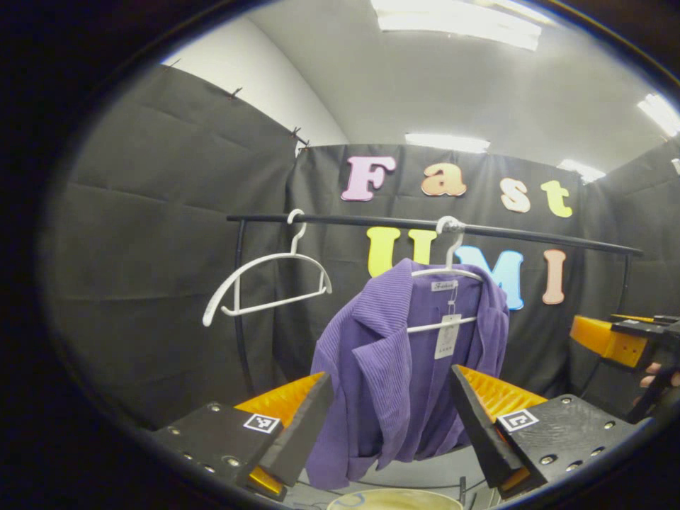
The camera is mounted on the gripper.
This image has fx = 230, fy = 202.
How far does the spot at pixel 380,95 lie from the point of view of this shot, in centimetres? 189.7 cm.
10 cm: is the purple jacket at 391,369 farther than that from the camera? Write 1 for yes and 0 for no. 1
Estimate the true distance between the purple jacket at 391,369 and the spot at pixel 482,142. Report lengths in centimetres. 349.6 cm.
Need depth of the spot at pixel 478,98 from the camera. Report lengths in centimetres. 149.9 cm.
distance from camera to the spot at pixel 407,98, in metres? 1.863 m.
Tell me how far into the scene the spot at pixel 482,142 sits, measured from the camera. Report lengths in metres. 2.380 m.
